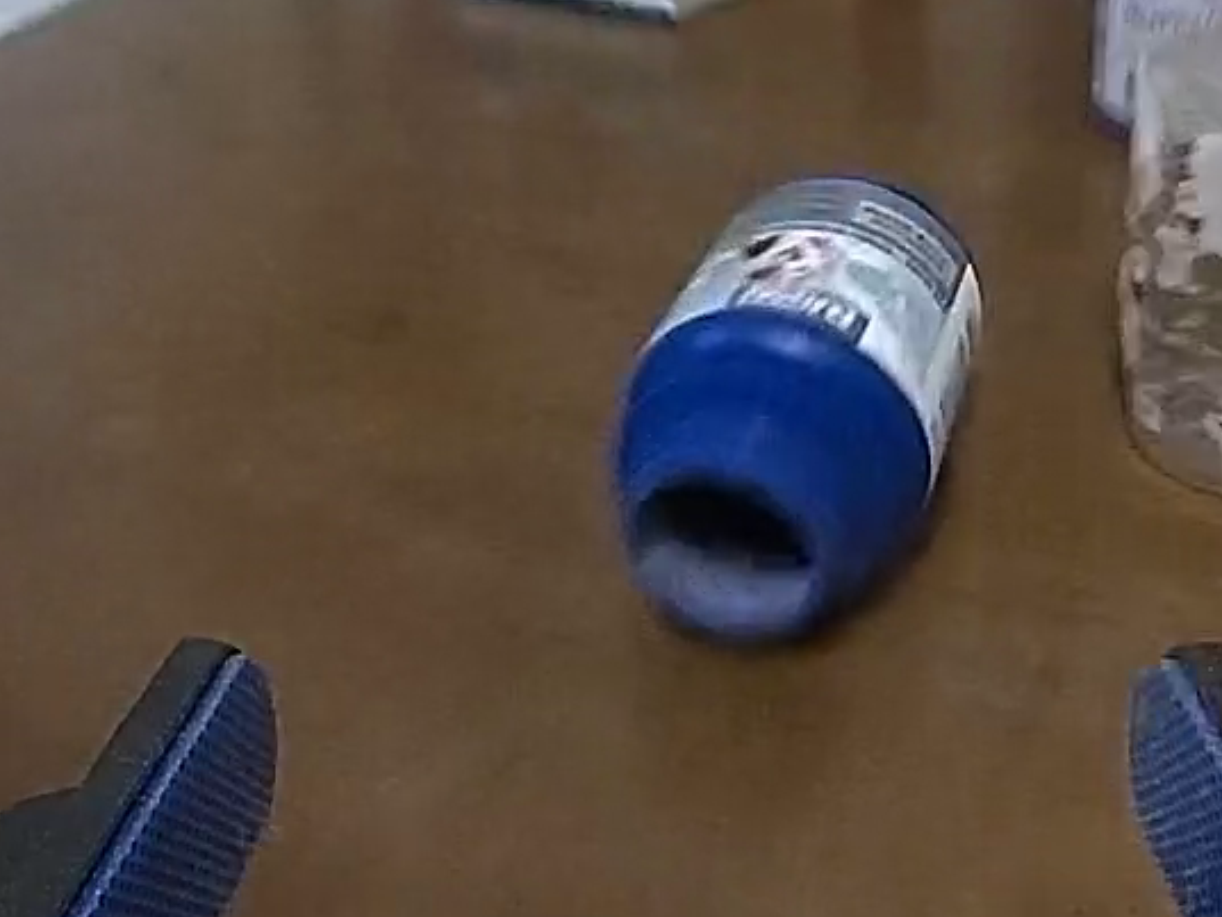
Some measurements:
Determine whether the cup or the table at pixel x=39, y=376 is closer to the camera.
the cup
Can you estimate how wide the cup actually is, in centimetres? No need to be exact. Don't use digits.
seven centimetres
